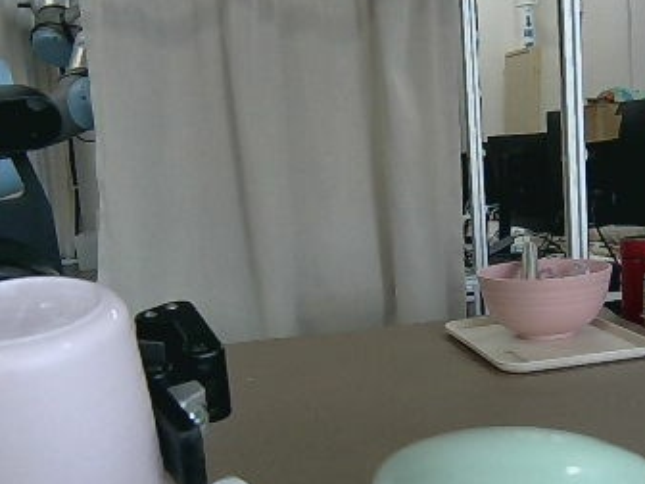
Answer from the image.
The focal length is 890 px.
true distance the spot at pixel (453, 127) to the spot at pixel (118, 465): 1.80 m
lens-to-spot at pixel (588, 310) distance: 1.22 m
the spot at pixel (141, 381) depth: 0.30 m
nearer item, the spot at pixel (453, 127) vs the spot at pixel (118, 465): the spot at pixel (118, 465)
